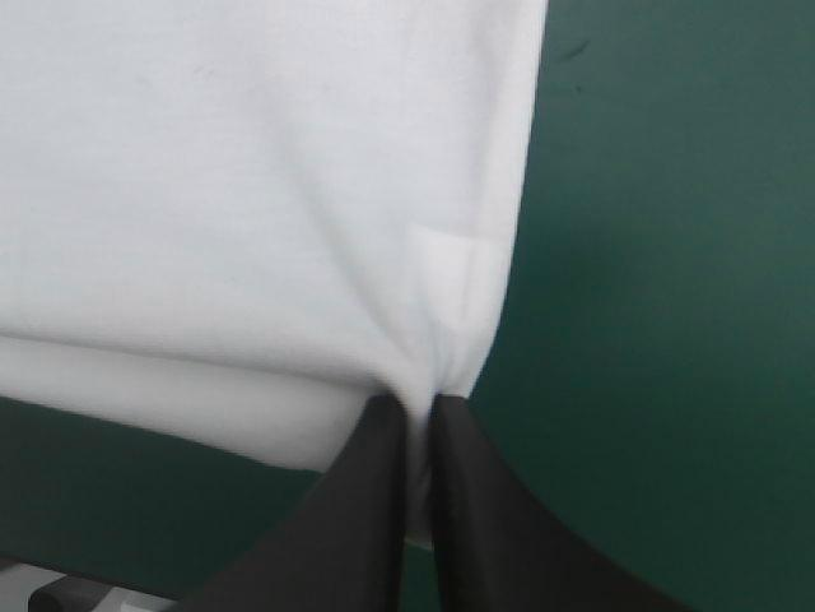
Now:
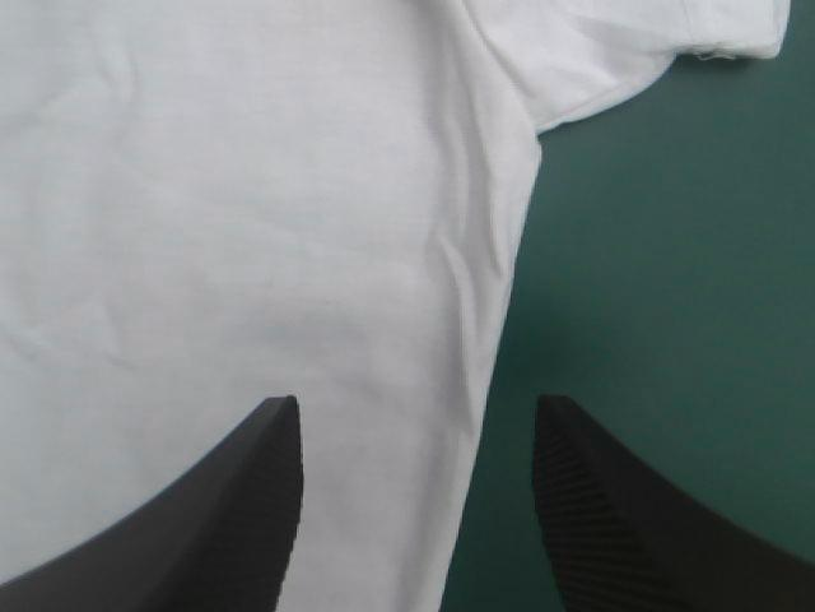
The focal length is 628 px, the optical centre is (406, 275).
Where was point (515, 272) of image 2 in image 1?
out of view
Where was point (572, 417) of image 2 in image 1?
on the gripper
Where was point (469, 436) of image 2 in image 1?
out of view
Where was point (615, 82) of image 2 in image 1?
out of view
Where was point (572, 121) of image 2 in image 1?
out of view
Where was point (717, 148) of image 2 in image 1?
out of view
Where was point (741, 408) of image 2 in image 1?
out of view
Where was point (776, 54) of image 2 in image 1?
out of view
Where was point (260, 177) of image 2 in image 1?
out of view
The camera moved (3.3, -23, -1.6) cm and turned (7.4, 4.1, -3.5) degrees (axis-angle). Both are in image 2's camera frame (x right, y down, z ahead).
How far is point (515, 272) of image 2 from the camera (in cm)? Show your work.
Match in image 1: out of view, so can't triangulate
Estimated depth ≈ 17.6 cm
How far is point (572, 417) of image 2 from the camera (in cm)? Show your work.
Match in image 1: it moves with the camera, so can't triangulate
Estimated depth ≈ 10.7 cm
